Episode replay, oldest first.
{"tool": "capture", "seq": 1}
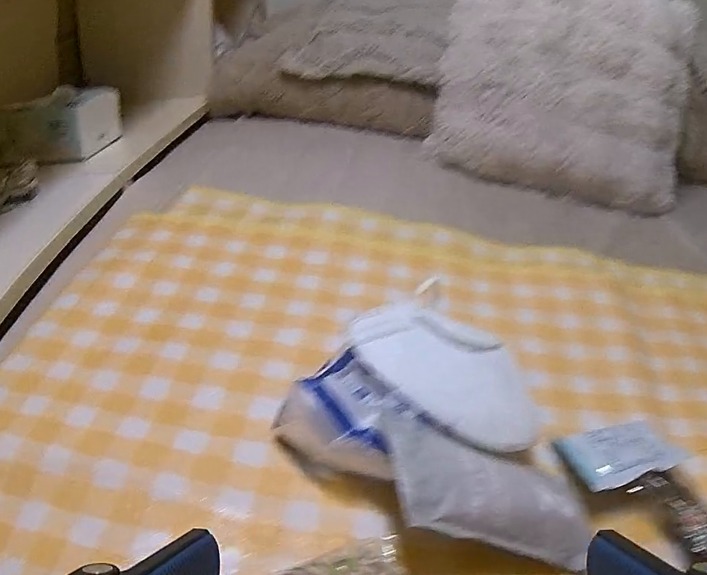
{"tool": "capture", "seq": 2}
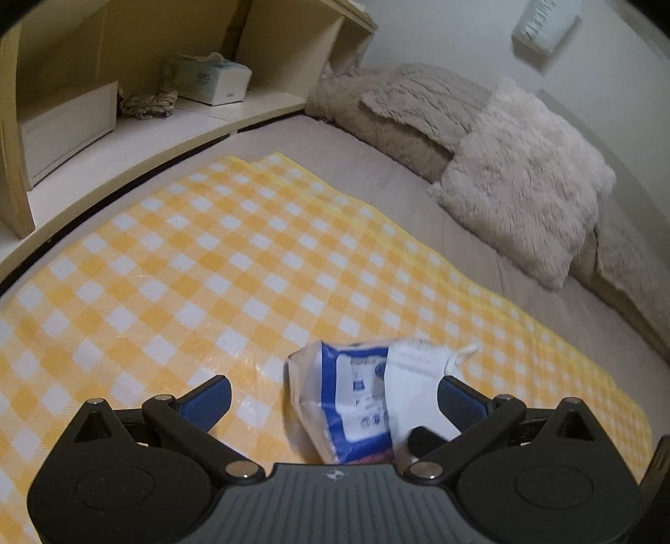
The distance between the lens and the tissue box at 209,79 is 40.4 centimeters.
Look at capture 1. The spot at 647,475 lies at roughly 30.6 centimeters from the camera.
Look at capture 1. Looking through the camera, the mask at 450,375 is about 32.7 centimeters away.
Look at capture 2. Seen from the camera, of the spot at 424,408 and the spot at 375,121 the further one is the spot at 375,121.
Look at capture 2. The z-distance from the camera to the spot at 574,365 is 40.7 centimeters.
